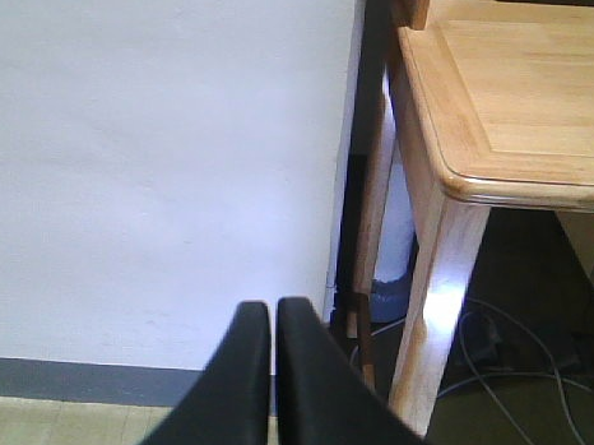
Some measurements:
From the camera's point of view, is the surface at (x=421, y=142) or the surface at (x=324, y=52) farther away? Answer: surface at (x=324, y=52)
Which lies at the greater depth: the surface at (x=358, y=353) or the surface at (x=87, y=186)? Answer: surface at (x=358, y=353)
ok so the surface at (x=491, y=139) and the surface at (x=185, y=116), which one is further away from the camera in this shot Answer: surface at (x=185, y=116)
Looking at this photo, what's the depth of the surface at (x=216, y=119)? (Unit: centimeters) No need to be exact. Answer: 80
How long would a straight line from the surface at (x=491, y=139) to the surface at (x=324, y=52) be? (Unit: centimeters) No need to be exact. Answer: 27
